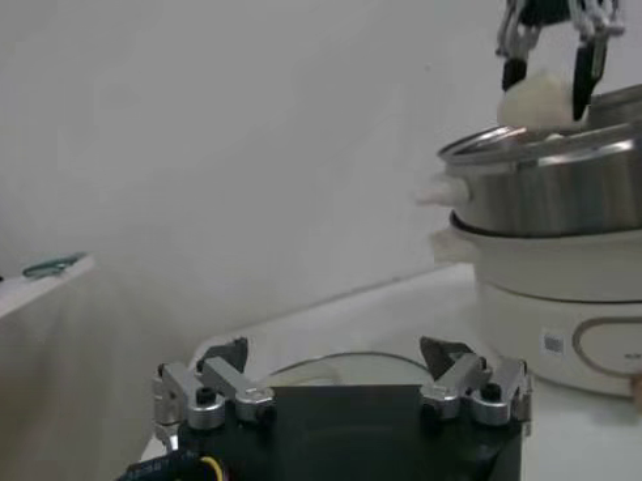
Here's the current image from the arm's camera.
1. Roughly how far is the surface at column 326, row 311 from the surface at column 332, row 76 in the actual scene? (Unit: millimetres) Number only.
379
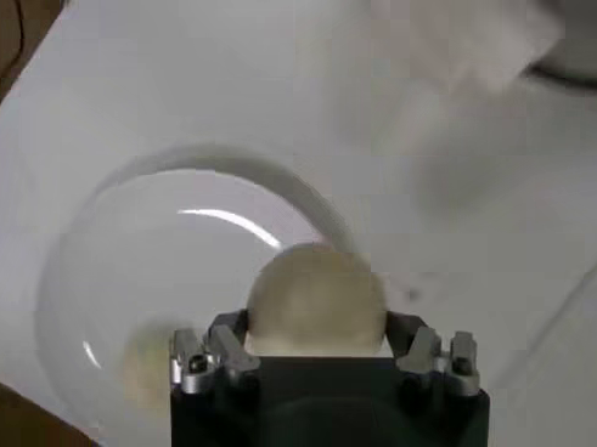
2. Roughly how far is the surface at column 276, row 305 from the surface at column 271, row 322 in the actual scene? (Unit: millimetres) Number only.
10
